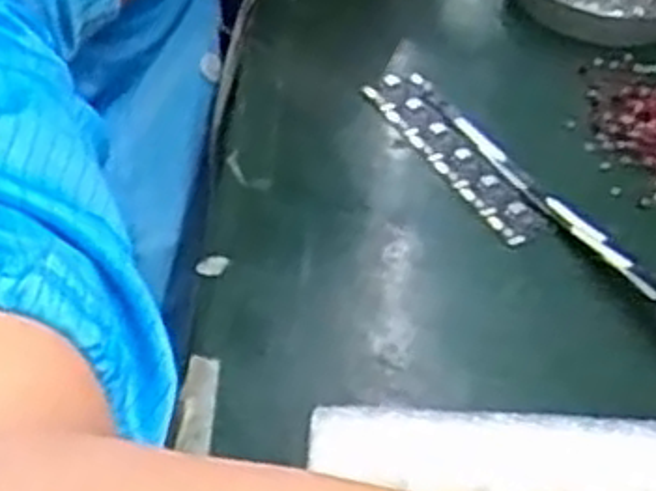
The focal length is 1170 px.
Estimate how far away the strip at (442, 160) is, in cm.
60.1
